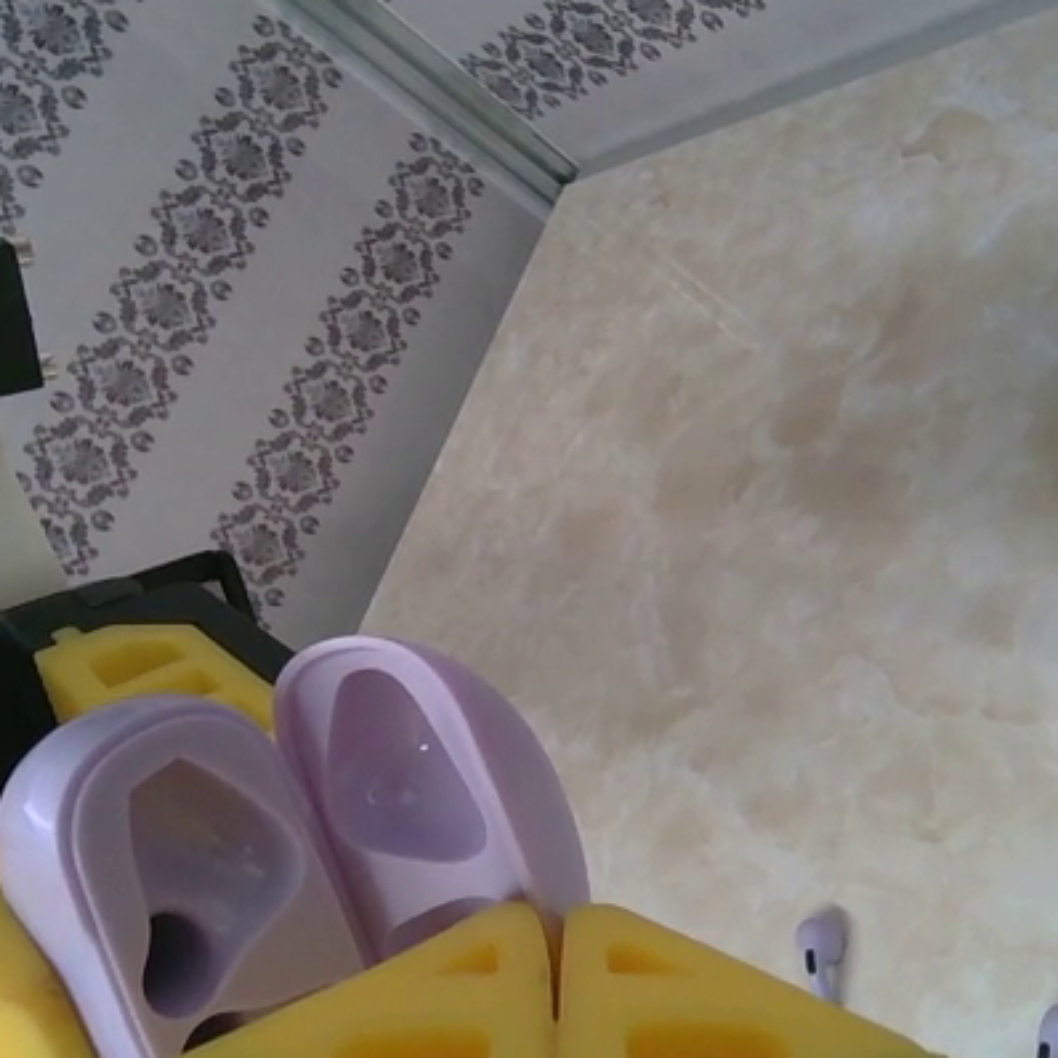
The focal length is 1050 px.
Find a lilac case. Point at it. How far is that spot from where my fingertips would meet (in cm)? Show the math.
Where the fingertips would meet: pixel (563, 961), depth ≈ 9.3 cm
Lilac case: pixel (203, 873), depth ≈ 9.5 cm
Forward = object depth - fingertip depth = 9.5 - 9.3 = 0.2 cm
Right of the fingertips ≈ -3.3 cm
Down from the fingertips ≈ -0.7 cm
Total distance = √(forward² + right² + down²) = √(0.2² + (-3.3)² + (-0.7)²) = 3.4 cm
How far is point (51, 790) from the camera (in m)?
0.085
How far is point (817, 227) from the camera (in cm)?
51.8
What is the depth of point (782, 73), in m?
0.618
